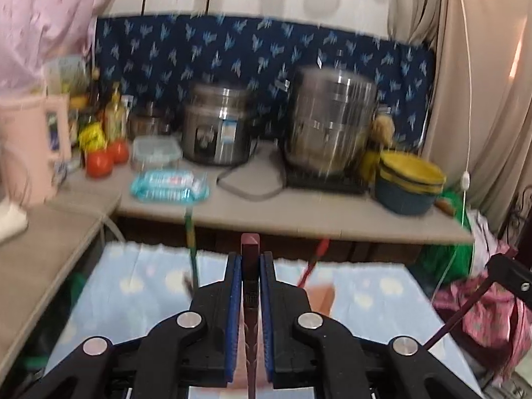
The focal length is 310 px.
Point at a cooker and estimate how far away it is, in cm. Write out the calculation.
Position in the image: (217, 129)
Edge pixels: (213, 165), (222, 86)
Apparent span = sqrt((222 - 213)^2 + (165 - 86)^2) = 80 px
Actual span: about 25.6 cm
Depth = focal length * actual span / apparent span = 310 * 25.6 / 80 = 99.2 cm
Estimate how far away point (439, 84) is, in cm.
103.4
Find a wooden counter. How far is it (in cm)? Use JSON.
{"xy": [0, 306], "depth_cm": 33.2}
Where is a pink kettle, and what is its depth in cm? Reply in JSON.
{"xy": [35, 151], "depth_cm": 57.3}
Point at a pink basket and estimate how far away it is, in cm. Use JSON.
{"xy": [322, 296], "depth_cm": 39.3}
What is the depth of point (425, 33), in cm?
106.4
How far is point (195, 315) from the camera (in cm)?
7.7
